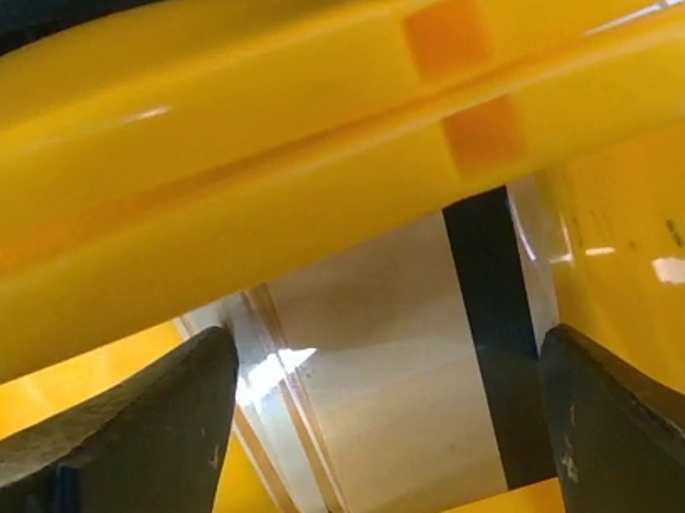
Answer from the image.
farthest of the spot at (680, 295) and the spot at (271, 332): the spot at (271, 332)
farther object (the spot at (21, 458) | the spot at (650, 278)): the spot at (650, 278)
the spot at (445, 426) camera depth: 15.9 cm
the spot at (510, 493) camera range: 16.6 cm
